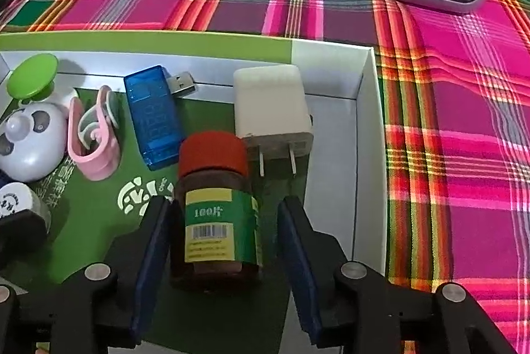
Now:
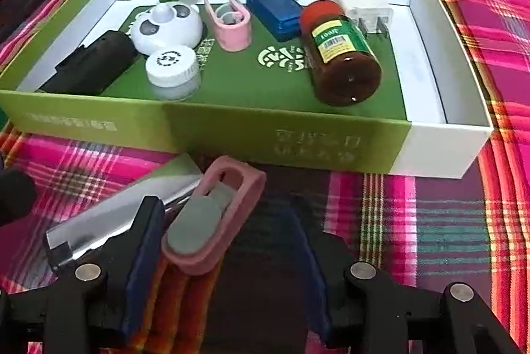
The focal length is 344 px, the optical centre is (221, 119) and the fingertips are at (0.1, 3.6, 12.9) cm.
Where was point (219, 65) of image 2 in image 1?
[74, 201]
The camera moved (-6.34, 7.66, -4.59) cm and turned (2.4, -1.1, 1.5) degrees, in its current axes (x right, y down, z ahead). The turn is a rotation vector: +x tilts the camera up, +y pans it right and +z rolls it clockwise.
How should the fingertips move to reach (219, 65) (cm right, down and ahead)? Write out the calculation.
Same point in image 1: (74, 201)
Lens distortion: large, but it mostly cancels out here
Without the rotation = (74, 201) rotated by (-2.4, 1.1, -1.5) degrees = (83, 219)
Parallax in y = 219 - 65 = 154 px
Pixels from centre = 219 - 119 = 100 px
Depth = (focal length × move down - pixels from centre × move ahead) / parallax = (344 × 7.66 - 100 × (-4.59)) / 154 = (2635.04 - (-459)) / 154 = 3094.04 / 154 = 20.1 cm
Right of the camera = (x - centre x) × depth / focal length = (219 - 221) × 20.1 / 344 = -0.1 cm
Down from the camera = (y - centre y) × depth / focal length = (65 - 119) × 20.1 / 344 = -3.2 cm
From the fingertips = (right, down, depth) - fingertips = (-0.1, -3.2, 20.1) - (0.1, 3.6, 12.9) = (-0.2, -6.8, 7.2) cm
Between the fingers? no
